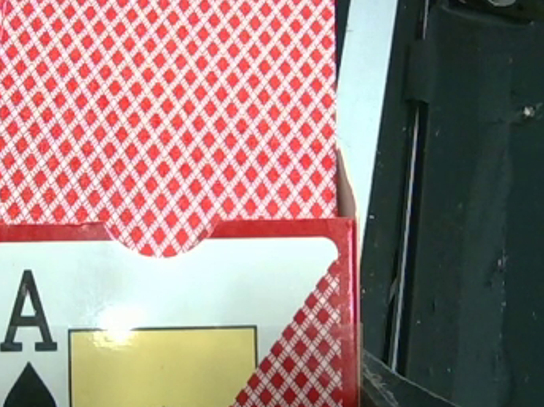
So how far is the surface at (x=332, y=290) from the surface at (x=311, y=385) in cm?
about 1.6 cm

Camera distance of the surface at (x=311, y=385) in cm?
about 10.2 cm

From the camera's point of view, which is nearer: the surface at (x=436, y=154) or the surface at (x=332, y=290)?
the surface at (x=332, y=290)

